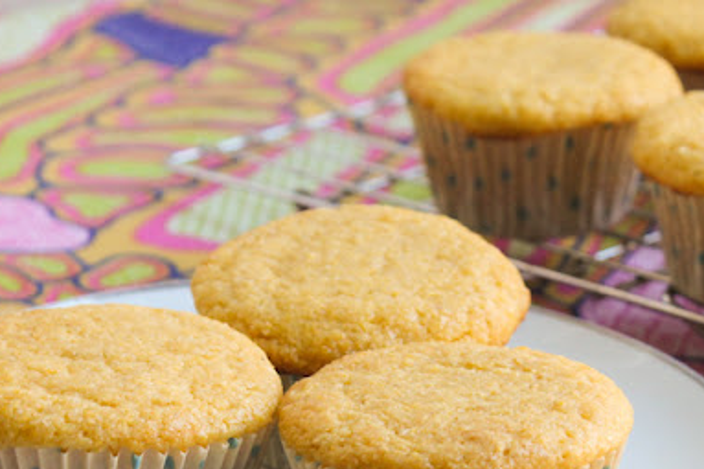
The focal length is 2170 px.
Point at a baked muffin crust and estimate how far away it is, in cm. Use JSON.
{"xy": [453, 412], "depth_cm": 46.2}
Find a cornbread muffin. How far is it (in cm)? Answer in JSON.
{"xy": [105, 444], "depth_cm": 45.4}
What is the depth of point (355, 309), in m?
0.520
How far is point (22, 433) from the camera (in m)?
0.454
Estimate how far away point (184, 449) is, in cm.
46.0
